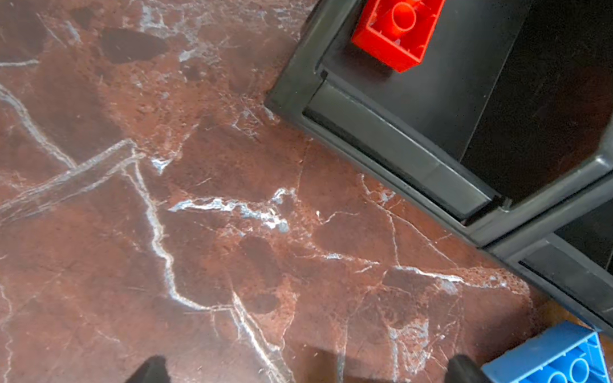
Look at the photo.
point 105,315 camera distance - 0.168 meters
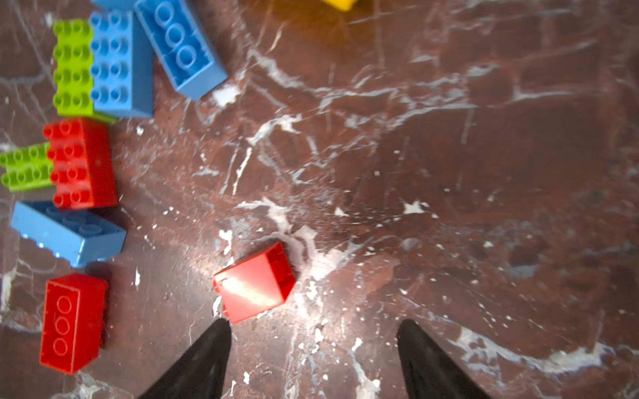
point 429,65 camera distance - 0.149 meters
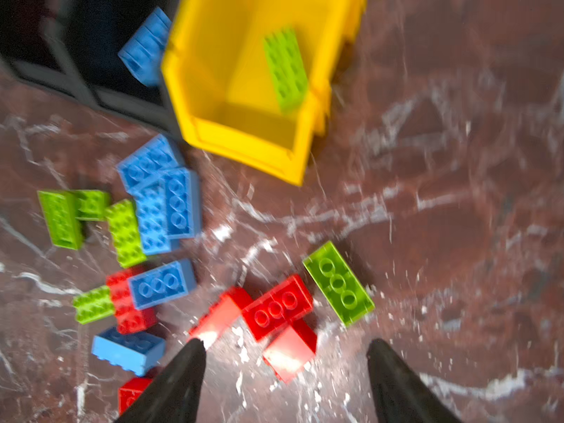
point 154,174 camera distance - 0.254 meters
